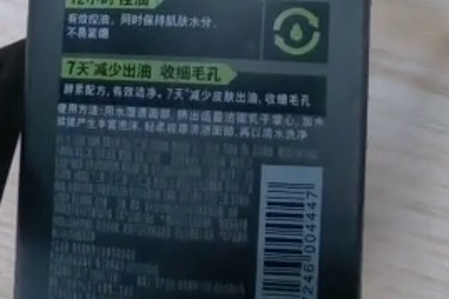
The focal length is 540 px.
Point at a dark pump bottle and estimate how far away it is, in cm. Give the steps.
Location: (191, 184)
Edge pixels: (26, 59), (365, 71)
Size in pixels = √((365 - 26)² + (71 - 59)²) = 339 px
True size ≈ 6.2 cm
Depth = focal length · true size / size in pixels = 540 · 6.2 / 339 = 9.9 cm
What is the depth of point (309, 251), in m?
0.093
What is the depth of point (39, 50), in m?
0.101
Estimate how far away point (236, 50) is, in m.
0.096
